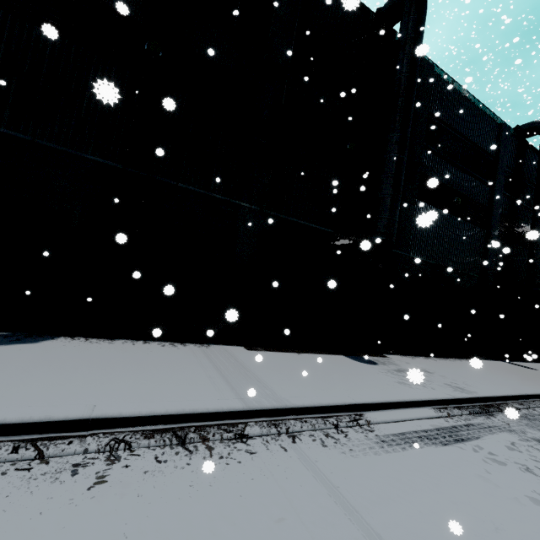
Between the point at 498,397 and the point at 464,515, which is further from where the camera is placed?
the point at 498,397

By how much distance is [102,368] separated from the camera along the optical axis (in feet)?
18.1

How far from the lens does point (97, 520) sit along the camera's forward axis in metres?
2.56

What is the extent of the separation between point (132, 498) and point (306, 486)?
6.77 ft

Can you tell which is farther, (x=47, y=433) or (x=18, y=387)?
(x=18, y=387)

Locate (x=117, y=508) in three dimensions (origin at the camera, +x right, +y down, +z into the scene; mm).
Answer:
(-1535, 2402, 2721)

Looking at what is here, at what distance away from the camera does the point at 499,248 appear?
690 inches

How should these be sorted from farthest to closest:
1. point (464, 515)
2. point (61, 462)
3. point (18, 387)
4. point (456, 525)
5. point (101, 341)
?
point (101, 341)
point (18, 387)
point (464, 515)
point (61, 462)
point (456, 525)

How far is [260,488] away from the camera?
10.9 feet

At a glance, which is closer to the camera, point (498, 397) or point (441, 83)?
point (498, 397)

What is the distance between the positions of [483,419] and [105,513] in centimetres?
848

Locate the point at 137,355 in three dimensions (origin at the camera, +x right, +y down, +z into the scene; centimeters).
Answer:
(-325, 211, 665)

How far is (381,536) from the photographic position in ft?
9.62

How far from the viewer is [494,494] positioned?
3.96 metres

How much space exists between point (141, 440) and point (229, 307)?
5.67 meters

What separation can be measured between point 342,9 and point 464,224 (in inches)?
492

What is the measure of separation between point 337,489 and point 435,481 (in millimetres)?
1719

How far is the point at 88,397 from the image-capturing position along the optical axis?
4.23 m

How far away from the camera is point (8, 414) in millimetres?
3439

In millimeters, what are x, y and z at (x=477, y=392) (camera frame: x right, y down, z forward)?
(6518, 3847, 8461)

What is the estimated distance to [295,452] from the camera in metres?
4.18

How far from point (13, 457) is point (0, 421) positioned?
54 cm

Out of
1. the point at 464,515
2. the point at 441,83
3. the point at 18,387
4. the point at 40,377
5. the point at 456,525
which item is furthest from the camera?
the point at 441,83
